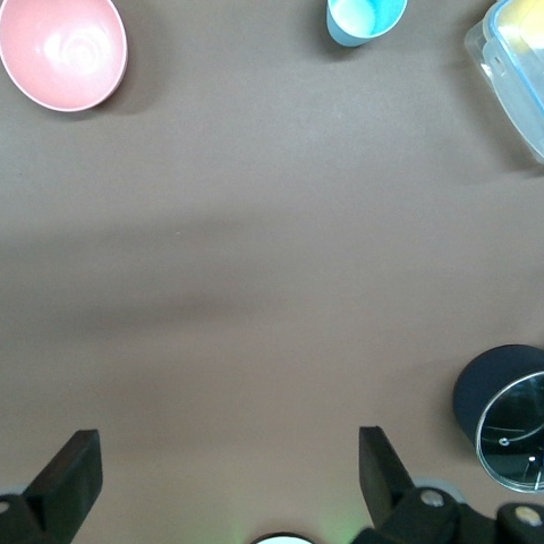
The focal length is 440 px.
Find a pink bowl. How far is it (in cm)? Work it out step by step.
Pixel: (62, 48)
Endpoints: (0, 56), (126, 56)
Apparent size = 126 - 0 = 126 px
Physical size ~ 13.3 cm
Distance = focal length * physical size / apparent size = 440 * 13.3 / 126 = 46.4 cm
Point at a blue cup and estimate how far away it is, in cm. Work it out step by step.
Pixel: (355, 22)
Endpoints: (326, 23), (396, 23)
Apparent size = 396 - 326 = 70 px
Physical size ~ 7.1 cm
Distance = focal length * physical size / apparent size = 440 * 7.1 / 70 = 44.6 cm
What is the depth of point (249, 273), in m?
0.57
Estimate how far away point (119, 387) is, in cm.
62.0
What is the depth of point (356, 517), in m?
0.67
